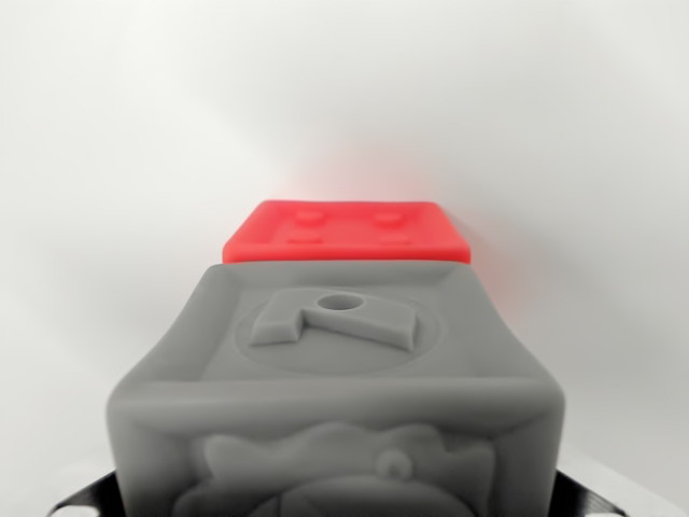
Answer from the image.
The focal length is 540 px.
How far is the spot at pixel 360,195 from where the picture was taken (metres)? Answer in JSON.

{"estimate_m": 0.17}

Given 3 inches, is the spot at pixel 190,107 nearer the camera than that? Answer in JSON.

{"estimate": false}

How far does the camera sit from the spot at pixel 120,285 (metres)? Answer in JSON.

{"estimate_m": 0.17}

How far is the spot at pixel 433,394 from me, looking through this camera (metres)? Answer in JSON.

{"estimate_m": 0.07}

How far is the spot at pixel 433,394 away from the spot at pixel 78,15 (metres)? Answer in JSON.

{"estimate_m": 0.15}

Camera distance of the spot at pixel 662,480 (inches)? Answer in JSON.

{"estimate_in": 8}

